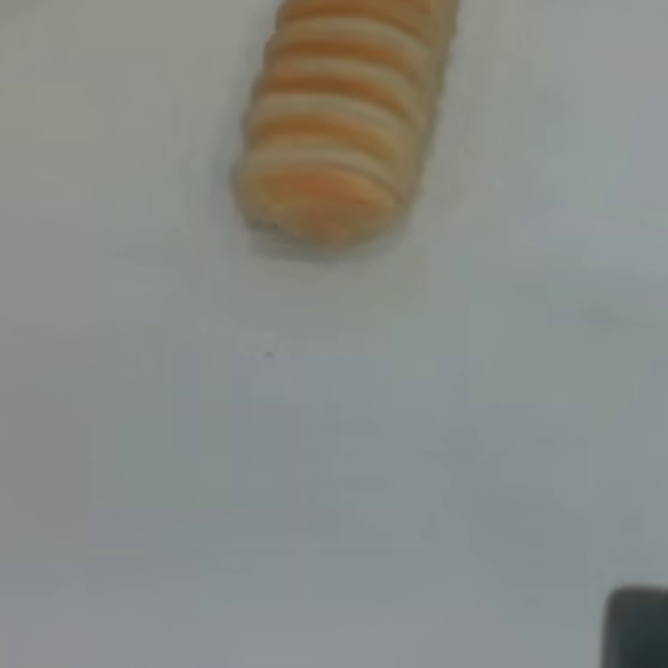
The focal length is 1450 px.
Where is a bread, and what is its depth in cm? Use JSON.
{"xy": [348, 92], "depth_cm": 49.8}
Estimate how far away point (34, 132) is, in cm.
53.2
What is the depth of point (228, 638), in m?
0.431
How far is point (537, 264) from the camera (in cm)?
50.5
